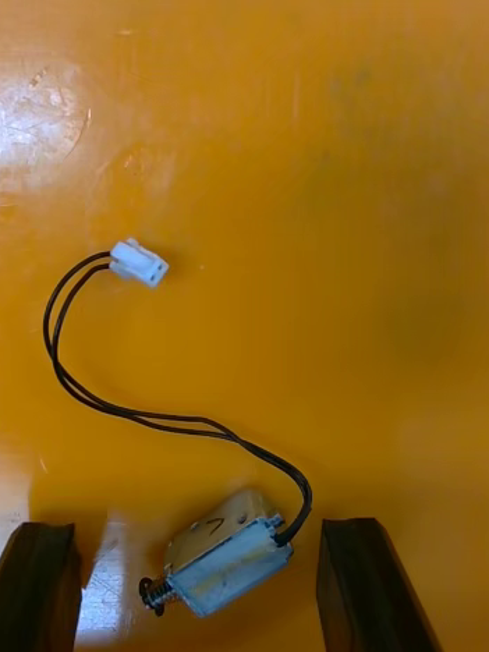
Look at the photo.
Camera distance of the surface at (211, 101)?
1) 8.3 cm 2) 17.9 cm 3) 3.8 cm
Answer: 1) 8.3 cm
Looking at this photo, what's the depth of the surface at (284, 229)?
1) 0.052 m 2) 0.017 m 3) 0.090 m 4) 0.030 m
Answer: 3) 0.090 m
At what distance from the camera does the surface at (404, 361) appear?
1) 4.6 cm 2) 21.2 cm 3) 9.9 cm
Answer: 3) 9.9 cm
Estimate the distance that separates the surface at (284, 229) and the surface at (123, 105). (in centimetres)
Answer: 3.2 cm
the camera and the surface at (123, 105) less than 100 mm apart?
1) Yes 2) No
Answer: 1) Yes
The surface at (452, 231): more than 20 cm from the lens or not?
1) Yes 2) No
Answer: 2) No
